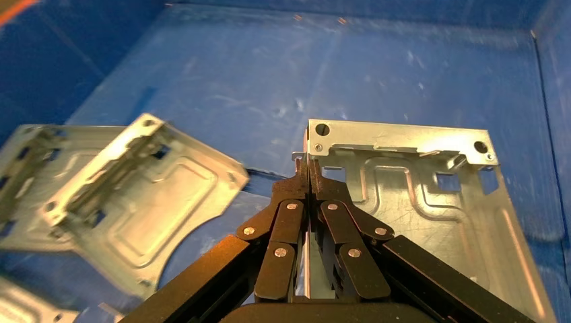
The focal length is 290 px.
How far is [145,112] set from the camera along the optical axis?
0.955 ft

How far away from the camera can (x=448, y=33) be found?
0.957ft

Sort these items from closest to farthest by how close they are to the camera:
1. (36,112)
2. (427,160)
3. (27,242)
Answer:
(427,160), (27,242), (36,112)

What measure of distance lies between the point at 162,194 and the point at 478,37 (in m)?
0.327

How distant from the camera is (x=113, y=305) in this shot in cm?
19.3

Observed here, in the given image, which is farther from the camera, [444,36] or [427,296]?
[444,36]

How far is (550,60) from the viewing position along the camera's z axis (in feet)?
0.813

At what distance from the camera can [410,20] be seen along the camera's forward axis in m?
0.309

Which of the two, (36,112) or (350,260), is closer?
(350,260)

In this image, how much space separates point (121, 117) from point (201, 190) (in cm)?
13.6

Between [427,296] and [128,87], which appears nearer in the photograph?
[427,296]

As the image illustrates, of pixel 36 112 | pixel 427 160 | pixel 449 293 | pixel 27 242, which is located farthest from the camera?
pixel 36 112

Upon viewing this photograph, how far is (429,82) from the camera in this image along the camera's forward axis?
0.263m

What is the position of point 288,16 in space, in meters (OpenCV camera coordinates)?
(0.001, -0.174, 0.343)

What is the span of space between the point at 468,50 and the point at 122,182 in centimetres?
33.5

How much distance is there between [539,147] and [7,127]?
1.445 ft

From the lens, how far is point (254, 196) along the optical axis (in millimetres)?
223

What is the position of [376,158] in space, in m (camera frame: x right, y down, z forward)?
(0.052, -0.004, 0.174)

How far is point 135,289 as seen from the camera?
195 millimetres

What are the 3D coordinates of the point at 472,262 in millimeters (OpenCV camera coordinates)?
(94, 50, 149)

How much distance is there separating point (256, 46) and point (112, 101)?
0.539 feet

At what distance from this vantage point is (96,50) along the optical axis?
1.044 feet

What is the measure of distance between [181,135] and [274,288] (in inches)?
7.93
